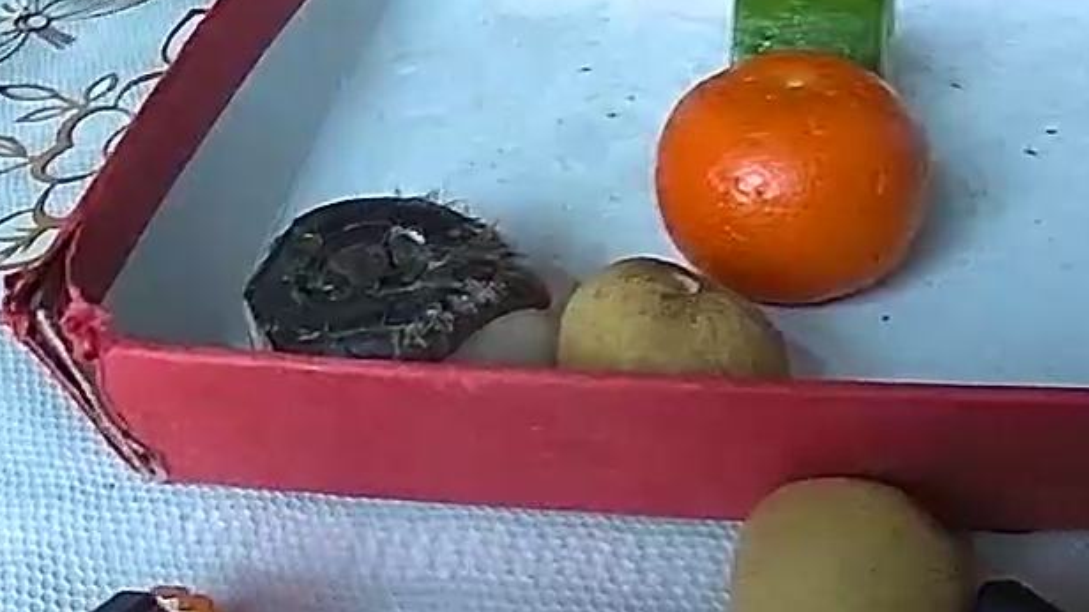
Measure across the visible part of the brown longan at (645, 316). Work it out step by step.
Real size ~ 2.8 cm
Edges: (556, 313), (772, 321)
Size in pixels = sqrt((772 - 556)**2 + (321 - 313)**2) = 216 px
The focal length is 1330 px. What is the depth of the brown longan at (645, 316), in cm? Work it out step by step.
Distance = focal length * real size / size in pixels = 1330 * 2.8 / 216 = 17.2 cm
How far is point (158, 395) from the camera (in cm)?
16.3
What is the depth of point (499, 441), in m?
0.16
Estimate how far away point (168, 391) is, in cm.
16.3
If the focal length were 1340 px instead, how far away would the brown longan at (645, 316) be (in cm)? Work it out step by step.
Distance = focal length * real size / size in pixels = 1340 * 2.8 / 216 = 17.4 cm
